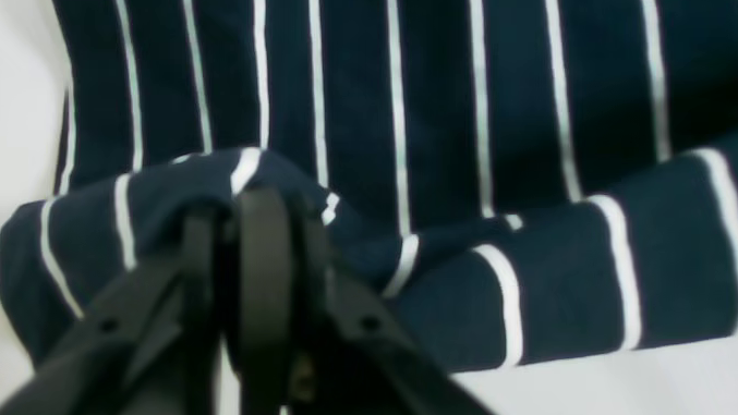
the spot at pixel (44, 45) z-depth	22.9 cm
depth to the spot at pixel (1, 89)	23.1 cm
the spot at pixel (32, 84) depth value	22.9 cm
depth to the spot at pixel (395, 200)	21.2 cm
distance from camera to the spot at pixel (646, 355)	20.8 cm
